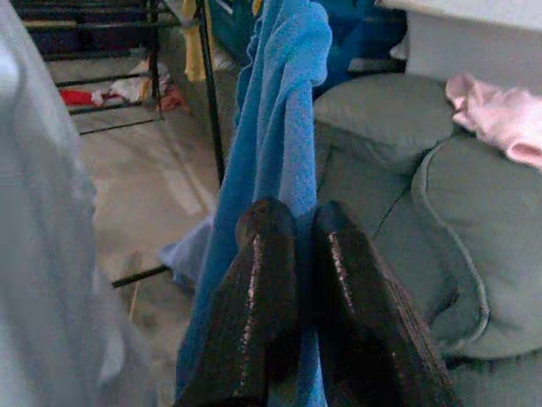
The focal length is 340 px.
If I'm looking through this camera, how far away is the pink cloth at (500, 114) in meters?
~0.433 m.
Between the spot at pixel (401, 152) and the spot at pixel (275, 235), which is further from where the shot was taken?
The spot at pixel (401, 152).
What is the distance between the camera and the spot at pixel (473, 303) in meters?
~0.370 m.
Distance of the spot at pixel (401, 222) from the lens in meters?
~0.486 m.
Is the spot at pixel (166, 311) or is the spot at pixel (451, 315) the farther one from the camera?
The spot at pixel (166, 311).
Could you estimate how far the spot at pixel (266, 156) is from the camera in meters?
~0.117 m.
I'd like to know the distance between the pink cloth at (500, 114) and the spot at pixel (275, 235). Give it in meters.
~0.478 m.
